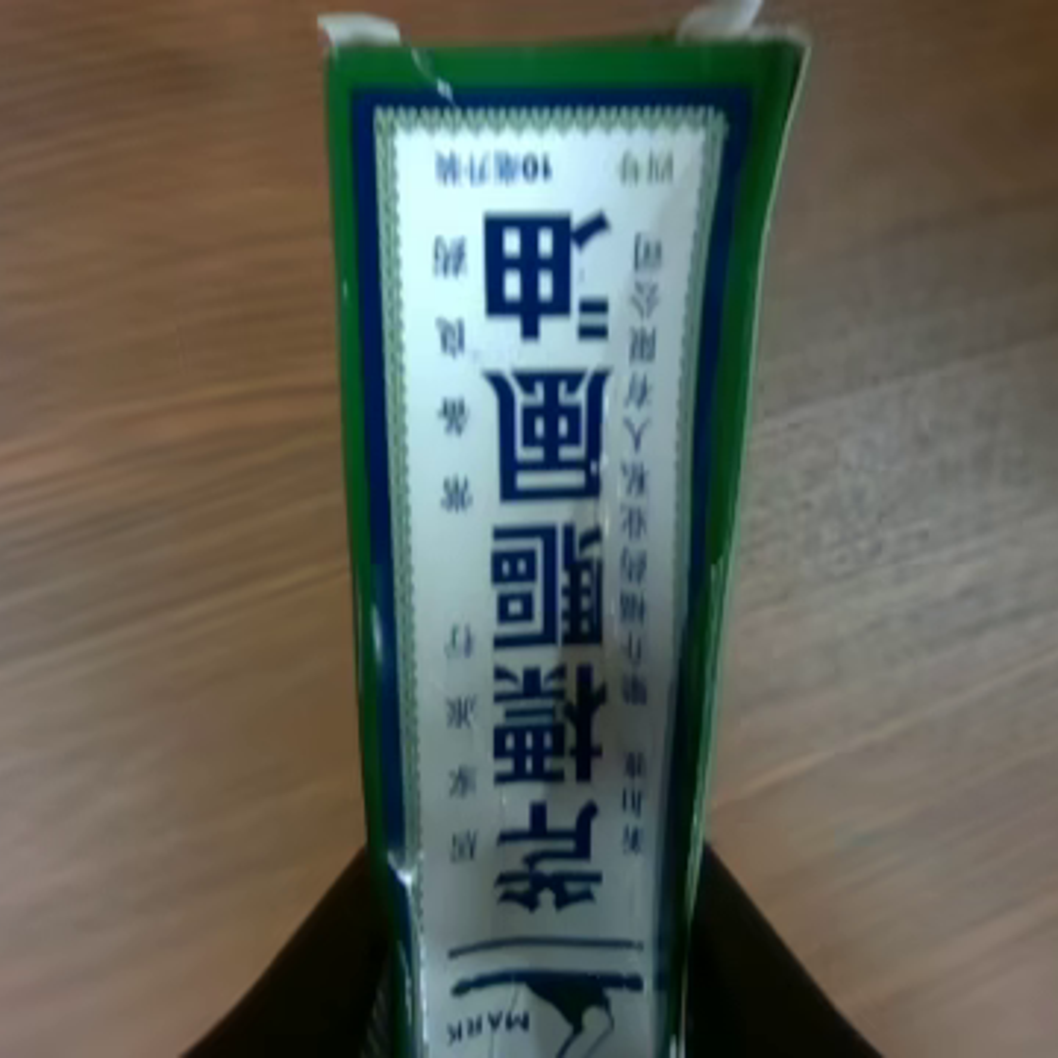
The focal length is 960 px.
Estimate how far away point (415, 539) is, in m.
0.065
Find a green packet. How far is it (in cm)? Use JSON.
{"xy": [556, 171], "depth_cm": 5.9}
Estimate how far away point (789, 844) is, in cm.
24.1
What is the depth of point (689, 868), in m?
0.078
